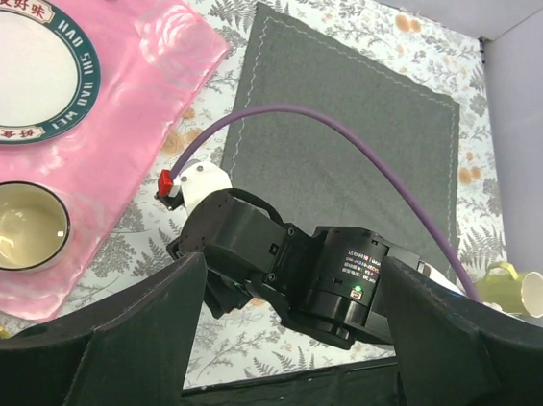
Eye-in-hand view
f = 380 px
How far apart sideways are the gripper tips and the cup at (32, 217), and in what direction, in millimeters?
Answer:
left by 307
